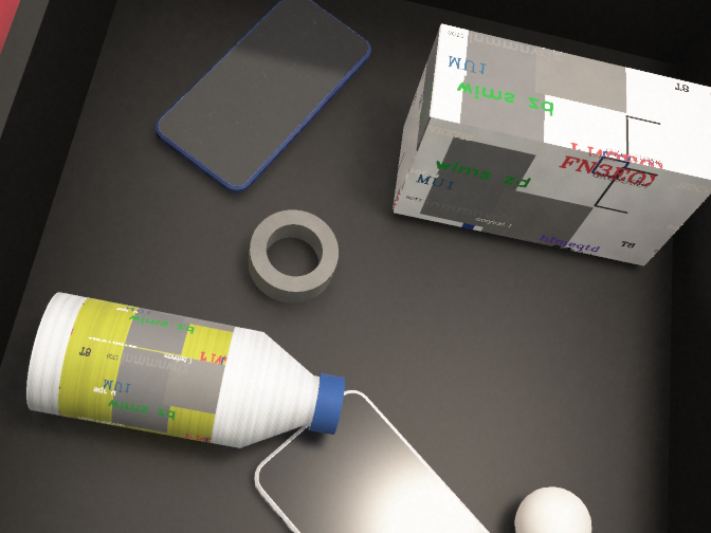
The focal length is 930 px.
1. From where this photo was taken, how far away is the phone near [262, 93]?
0.573 m.
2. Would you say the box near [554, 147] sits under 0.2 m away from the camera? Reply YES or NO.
NO.
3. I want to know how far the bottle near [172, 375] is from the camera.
0.447 m.
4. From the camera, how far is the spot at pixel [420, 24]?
0.621 m.
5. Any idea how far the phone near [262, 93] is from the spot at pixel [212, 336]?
0.180 m.
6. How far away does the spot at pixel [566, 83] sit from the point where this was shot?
0.505 m.
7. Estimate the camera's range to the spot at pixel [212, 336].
0.461 m.
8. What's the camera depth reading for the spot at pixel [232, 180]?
0.548 m.
